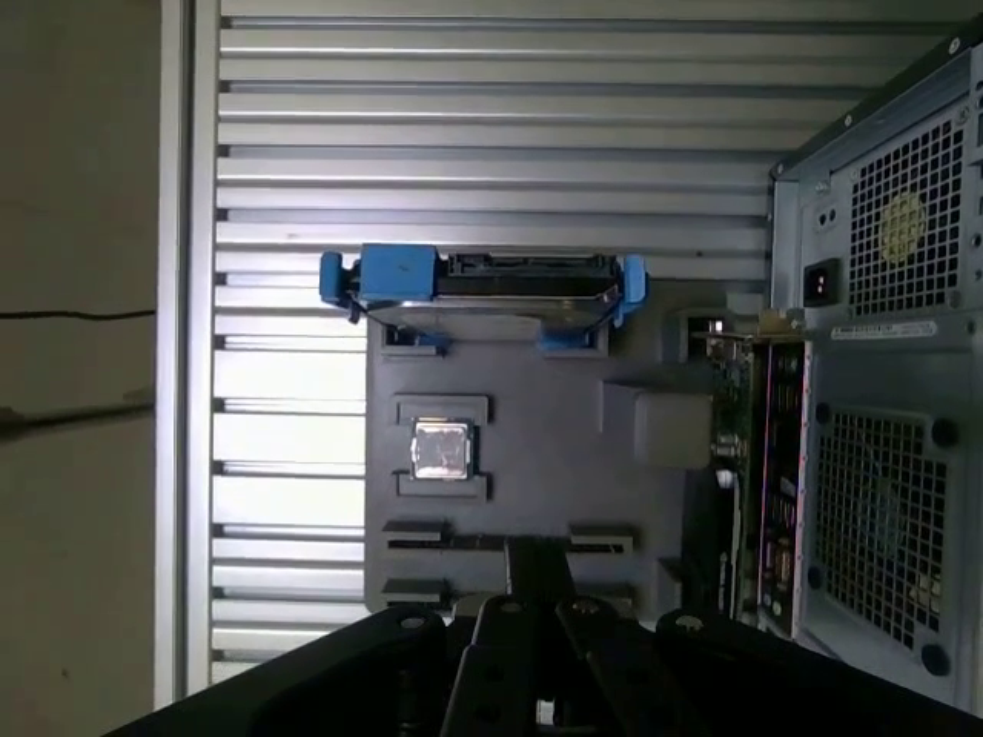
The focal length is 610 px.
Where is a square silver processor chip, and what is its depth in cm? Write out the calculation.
Pixel: (441, 444)
Edges: (410, 450), (470, 450)
Size in pixels = 470 - 410 = 60 px
Physical size: about 3.5 cm
Depth = focal length * physical size / size in pixels = 610 * 3.5 / 60 = 35.6 cm
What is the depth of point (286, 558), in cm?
37.7
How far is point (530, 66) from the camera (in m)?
0.369
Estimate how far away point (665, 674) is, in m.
0.088
